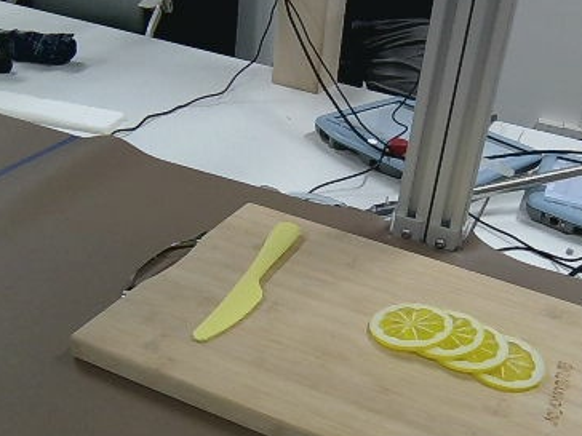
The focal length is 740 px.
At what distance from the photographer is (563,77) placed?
240.1cm

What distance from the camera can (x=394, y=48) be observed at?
61.75 inches

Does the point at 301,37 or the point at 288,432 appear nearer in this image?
the point at 288,432

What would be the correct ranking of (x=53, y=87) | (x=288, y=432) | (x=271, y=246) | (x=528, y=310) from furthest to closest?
1. (x=53, y=87)
2. (x=271, y=246)
3. (x=528, y=310)
4. (x=288, y=432)

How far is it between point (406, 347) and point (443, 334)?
0.095 ft

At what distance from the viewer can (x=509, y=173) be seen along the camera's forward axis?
3.405 ft

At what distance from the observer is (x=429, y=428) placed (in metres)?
0.441

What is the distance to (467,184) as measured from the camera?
625 mm

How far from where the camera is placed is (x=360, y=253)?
0.618m

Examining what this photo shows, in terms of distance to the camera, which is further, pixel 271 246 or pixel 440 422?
pixel 271 246

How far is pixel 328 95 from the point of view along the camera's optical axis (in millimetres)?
1293

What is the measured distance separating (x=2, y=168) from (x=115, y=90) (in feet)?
1.811

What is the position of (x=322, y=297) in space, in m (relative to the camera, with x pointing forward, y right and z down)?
(0.556, 0.024, 0.060)

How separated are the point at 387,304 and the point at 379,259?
0.215ft

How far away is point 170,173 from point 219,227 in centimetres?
15.2

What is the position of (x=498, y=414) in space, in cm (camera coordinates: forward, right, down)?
(45.6, 13.1, 12.5)

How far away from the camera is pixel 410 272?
0.599 meters

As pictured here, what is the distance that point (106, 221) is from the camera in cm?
66.8

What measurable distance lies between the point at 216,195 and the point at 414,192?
0.199 m

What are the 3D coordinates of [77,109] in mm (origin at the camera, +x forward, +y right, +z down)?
(1164, -323, -165)

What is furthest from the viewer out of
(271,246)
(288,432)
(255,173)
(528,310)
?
(255,173)

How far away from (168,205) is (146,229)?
4.9cm

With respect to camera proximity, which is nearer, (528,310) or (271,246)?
(528,310)
